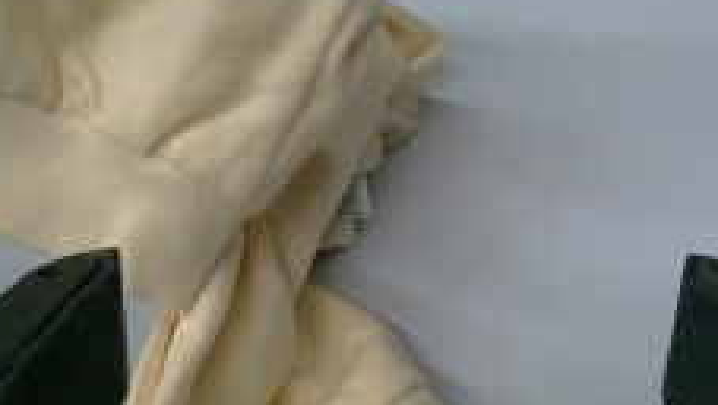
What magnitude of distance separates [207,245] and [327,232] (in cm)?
6.6

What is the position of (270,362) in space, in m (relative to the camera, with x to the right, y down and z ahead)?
(-0.027, 0.049, 0.206)

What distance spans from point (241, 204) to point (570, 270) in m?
0.103

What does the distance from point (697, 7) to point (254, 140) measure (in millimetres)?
192

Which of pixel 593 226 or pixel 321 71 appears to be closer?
pixel 321 71

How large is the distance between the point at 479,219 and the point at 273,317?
81 mm

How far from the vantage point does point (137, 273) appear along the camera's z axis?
0.185 meters

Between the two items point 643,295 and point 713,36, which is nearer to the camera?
point 643,295

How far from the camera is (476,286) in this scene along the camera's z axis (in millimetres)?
224

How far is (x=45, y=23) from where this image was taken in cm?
18.3

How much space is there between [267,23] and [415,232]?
0.095 m

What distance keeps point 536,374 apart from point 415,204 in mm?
83

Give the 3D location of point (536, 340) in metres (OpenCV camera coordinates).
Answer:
(0.052, 0.041, 0.204)

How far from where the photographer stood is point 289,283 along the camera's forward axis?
0.715 feet

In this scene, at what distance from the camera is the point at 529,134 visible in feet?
0.859

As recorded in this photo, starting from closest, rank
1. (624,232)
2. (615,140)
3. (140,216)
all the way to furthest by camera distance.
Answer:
(140,216) → (624,232) → (615,140)

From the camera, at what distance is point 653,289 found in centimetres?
20.3

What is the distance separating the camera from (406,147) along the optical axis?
0.279 meters

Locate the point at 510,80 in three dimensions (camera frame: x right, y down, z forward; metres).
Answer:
(0.061, -0.049, 0.285)

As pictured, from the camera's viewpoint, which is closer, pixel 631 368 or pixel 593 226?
pixel 631 368

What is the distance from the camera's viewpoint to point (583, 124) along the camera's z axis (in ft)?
0.839

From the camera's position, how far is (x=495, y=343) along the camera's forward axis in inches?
8.18

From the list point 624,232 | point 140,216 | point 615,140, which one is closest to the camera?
point 140,216
